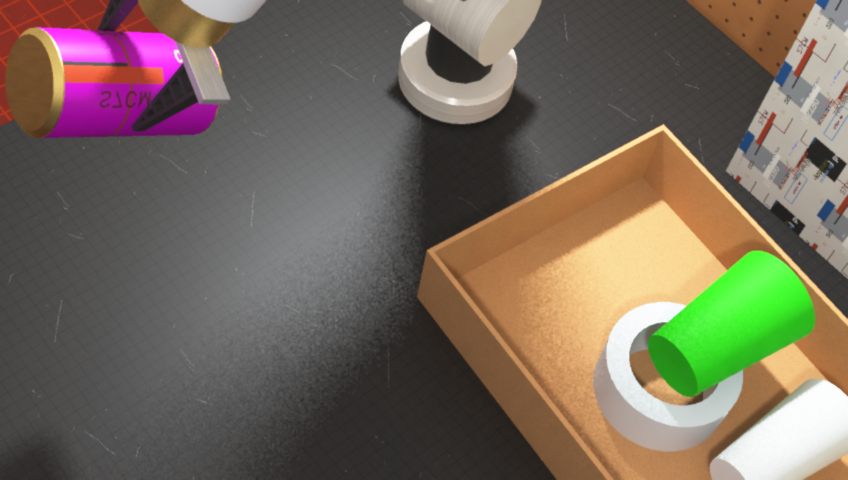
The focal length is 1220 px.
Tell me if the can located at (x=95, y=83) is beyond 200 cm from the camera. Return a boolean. false
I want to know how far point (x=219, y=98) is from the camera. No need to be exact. 71 cm
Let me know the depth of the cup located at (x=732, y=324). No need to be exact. 94 cm
